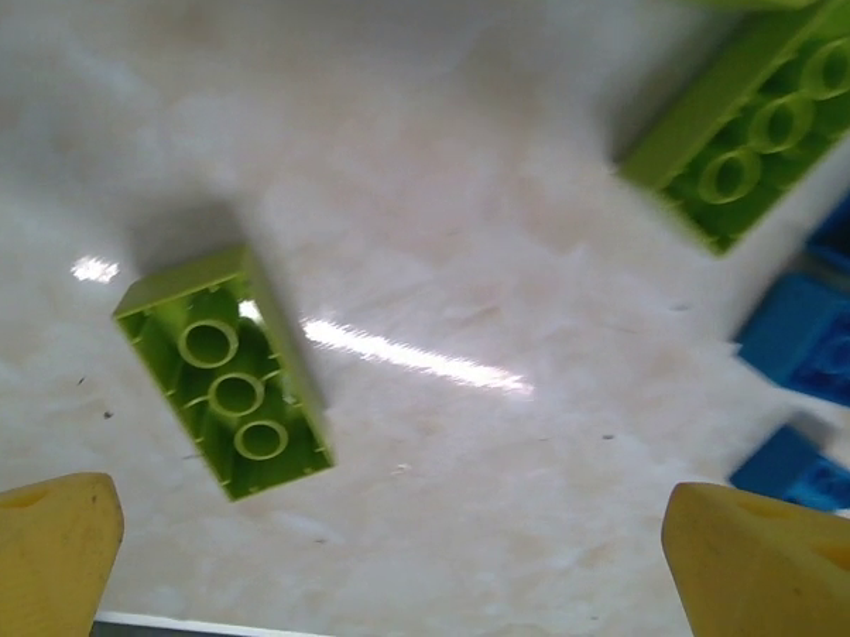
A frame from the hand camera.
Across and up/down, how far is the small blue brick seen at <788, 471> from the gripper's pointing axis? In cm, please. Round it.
right: 15 centimeters, down: 7 centimeters
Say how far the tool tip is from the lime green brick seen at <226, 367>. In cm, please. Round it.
around 6 centimeters
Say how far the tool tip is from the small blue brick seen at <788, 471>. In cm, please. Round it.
around 18 centimeters
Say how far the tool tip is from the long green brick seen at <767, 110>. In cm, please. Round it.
around 13 centimeters
